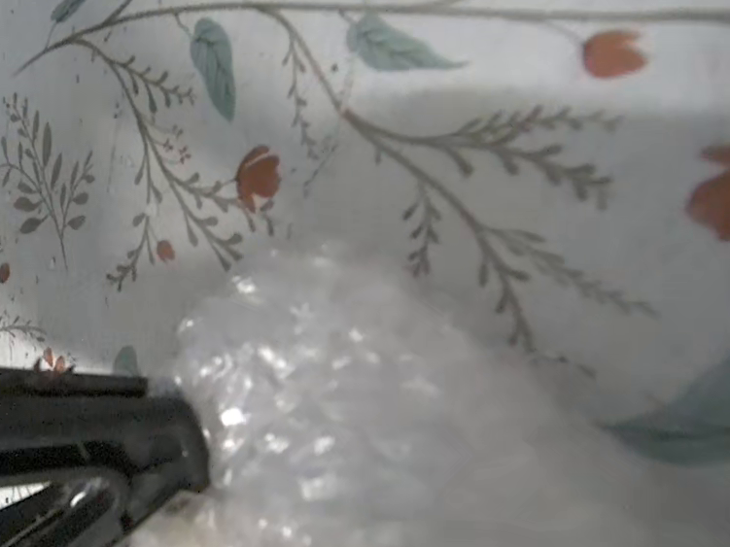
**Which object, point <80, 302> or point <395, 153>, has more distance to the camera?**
Point <80, 302>.

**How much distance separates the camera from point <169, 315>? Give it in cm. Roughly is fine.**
About 15 centimetres.

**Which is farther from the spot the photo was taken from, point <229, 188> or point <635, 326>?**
Point <229, 188>.

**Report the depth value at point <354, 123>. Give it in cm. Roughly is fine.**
About 13 centimetres.

